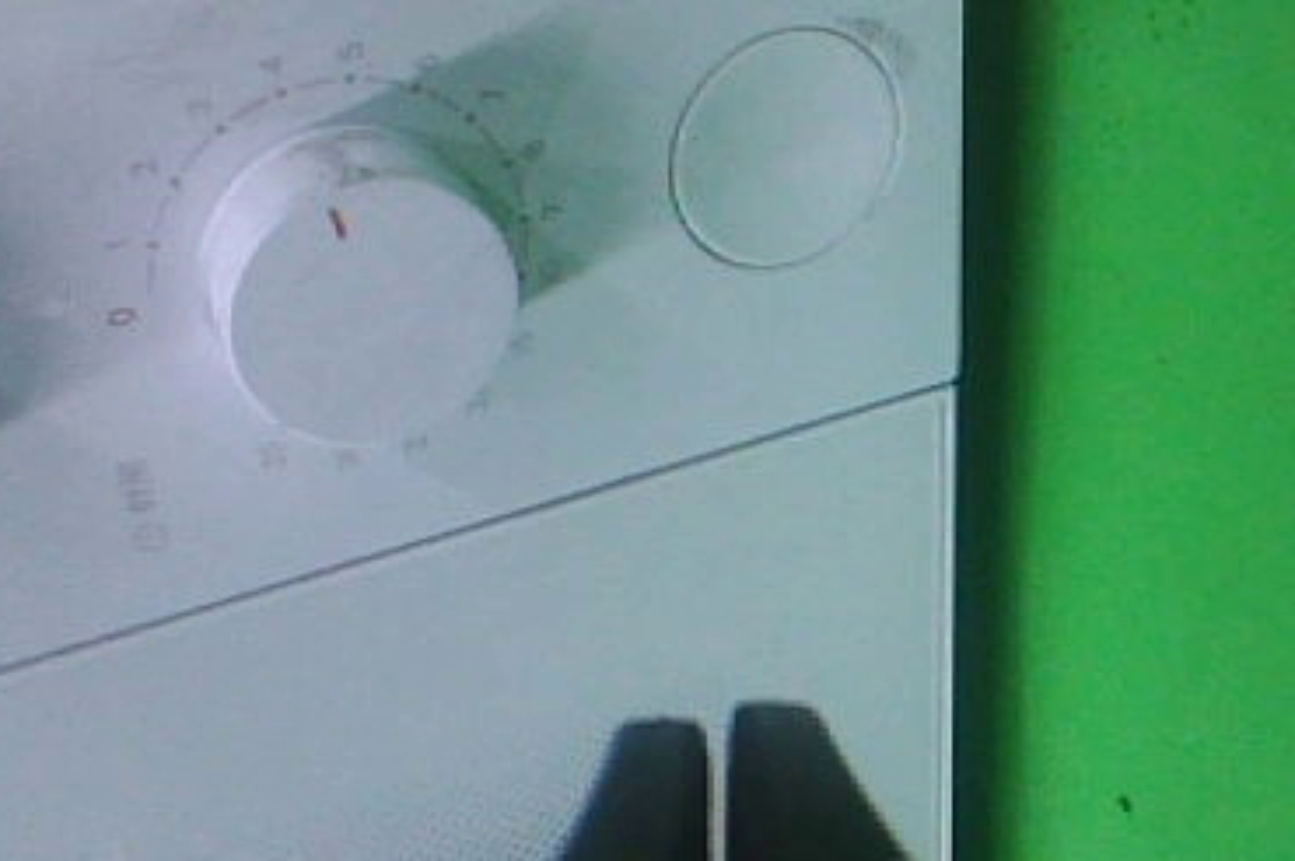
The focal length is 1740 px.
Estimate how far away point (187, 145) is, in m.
0.207
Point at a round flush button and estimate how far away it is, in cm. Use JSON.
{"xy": [785, 148], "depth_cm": 23.6}
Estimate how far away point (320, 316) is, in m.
0.207
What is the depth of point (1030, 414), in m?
0.284
